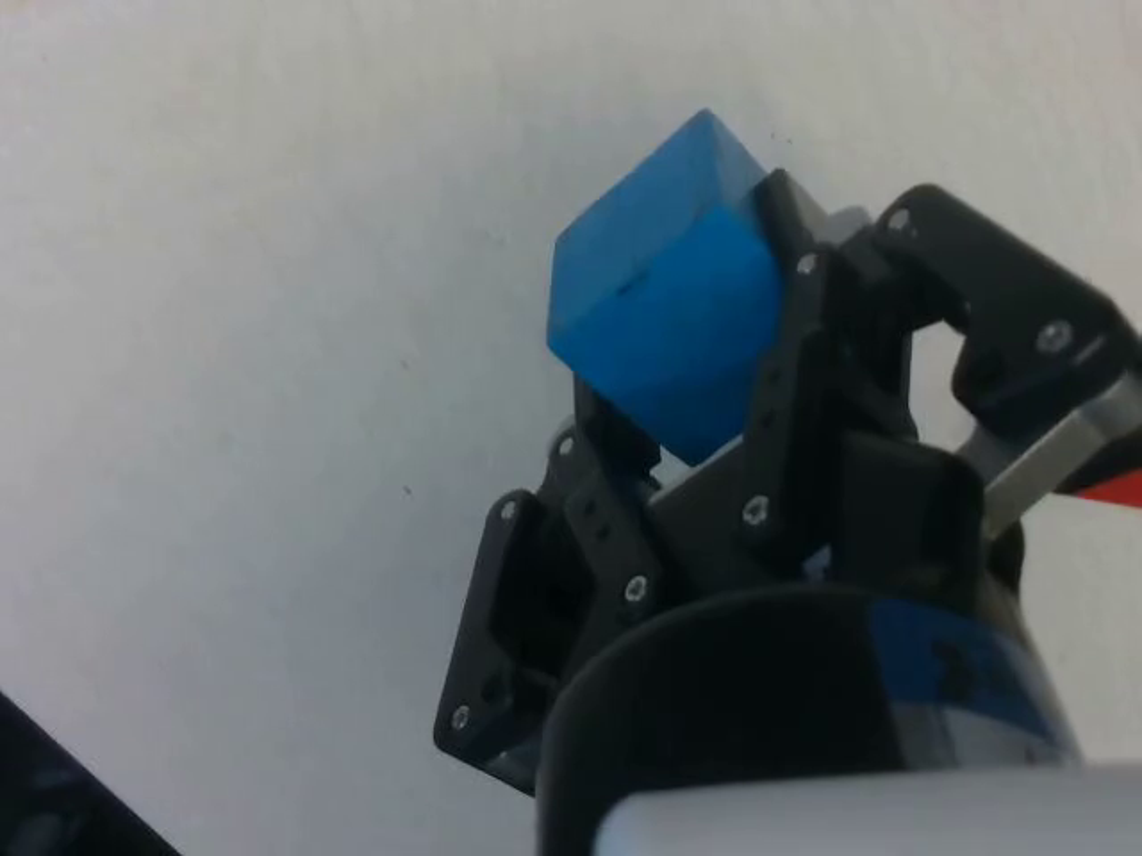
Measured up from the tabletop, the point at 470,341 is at 0 millimeters.
